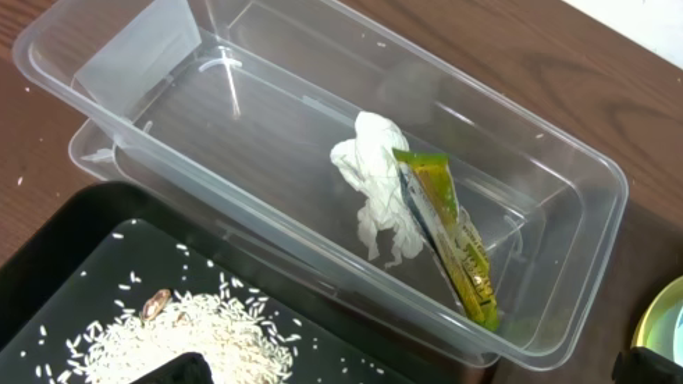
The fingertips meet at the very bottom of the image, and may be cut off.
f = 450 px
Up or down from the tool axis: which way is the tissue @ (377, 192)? Down.
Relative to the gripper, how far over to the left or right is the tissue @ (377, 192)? 0.02 m left.
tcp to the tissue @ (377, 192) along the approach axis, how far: Around 0.21 m.
